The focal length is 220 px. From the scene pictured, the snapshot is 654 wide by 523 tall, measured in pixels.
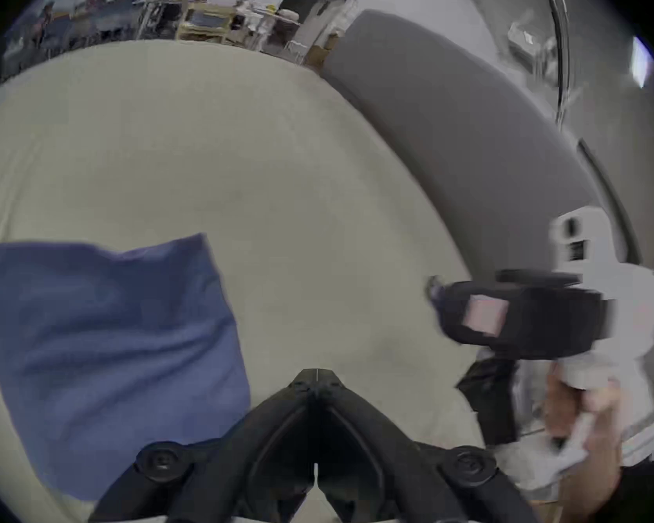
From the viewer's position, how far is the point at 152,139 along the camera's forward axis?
21.2 cm

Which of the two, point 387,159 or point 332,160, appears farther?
point 387,159

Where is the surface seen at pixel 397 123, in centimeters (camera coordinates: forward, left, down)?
(68.7, -25.5, -50.2)

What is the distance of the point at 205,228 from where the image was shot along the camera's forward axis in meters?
0.21

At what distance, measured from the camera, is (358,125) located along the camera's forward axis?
62.0cm

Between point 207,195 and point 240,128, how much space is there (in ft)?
0.55

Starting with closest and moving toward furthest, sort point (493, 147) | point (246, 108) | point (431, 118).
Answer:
point (246, 108) < point (493, 147) < point (431, 118)

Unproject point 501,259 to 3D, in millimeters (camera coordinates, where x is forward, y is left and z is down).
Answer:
(501, -486, -14)

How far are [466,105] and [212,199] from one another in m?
0.73

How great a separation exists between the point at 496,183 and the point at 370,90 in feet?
2.03

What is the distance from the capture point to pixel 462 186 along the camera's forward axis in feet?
1.85

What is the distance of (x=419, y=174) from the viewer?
66.7cm

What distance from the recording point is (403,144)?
27.07 inches

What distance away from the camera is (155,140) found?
214 mm

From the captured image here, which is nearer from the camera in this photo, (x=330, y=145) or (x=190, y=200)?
(x=190, y=200)

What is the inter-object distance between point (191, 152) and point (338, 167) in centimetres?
25.9

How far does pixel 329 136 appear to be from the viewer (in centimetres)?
45.7

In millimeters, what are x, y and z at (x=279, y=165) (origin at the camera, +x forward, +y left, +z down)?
(311, 71, -145)

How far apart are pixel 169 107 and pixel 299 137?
0.817 ft

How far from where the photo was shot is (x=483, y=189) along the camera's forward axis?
0.51 metres

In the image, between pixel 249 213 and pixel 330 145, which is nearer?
pixel 249 213

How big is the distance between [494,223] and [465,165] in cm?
18.9

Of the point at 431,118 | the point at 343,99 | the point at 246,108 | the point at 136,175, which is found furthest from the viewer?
the point at 343,99
